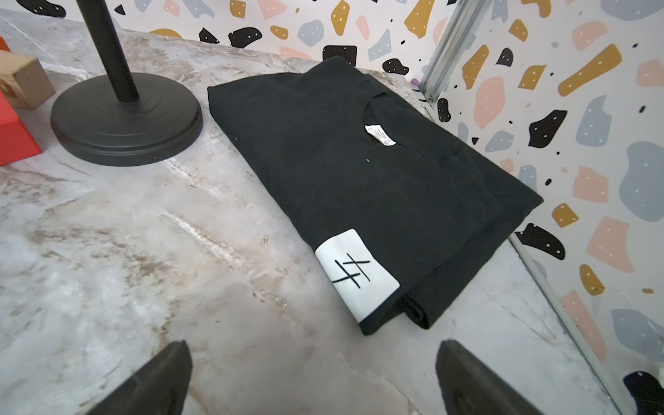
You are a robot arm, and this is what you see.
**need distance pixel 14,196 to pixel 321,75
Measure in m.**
approx 0.290 m

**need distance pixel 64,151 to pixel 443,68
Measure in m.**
approx 0.500 m

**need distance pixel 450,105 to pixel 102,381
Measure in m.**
approx 0.506 m

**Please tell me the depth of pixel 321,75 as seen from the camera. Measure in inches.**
Looks like 12.4 in.

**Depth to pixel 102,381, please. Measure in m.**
I'd say 0.120 m.

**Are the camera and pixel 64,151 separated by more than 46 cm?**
No

